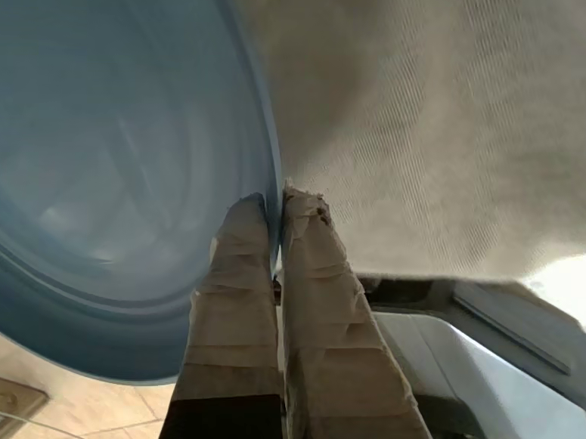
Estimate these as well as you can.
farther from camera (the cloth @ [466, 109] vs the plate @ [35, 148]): the plate
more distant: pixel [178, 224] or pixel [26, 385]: pixel [26, 385]
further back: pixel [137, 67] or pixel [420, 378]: pixel [420, 378]
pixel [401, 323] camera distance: 18 inches
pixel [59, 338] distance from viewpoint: 8 inches
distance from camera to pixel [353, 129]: 5 inches
